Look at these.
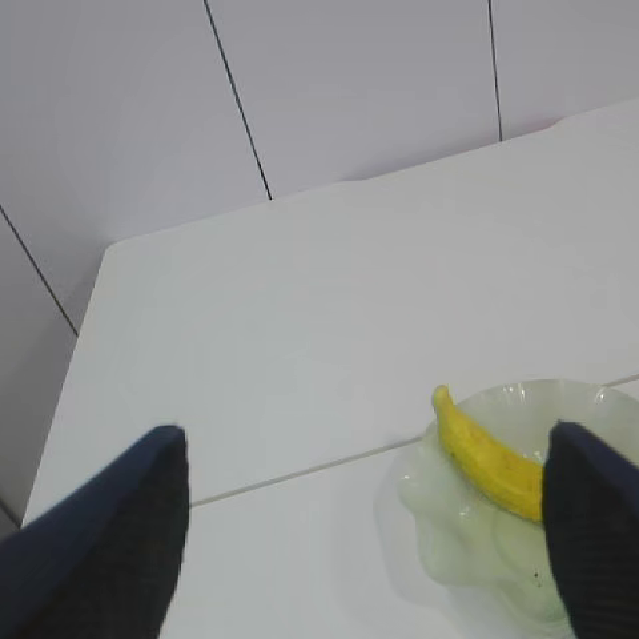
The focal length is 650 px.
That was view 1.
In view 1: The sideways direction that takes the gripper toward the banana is right.
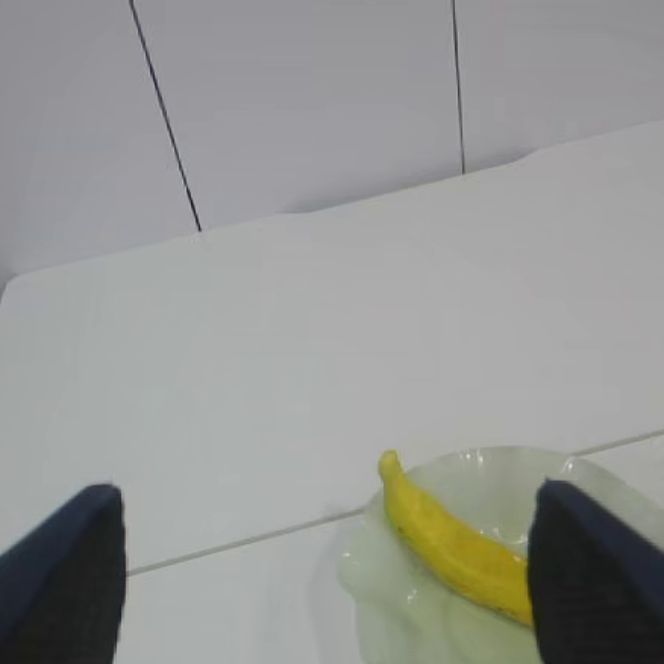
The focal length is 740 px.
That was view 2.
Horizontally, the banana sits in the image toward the right.
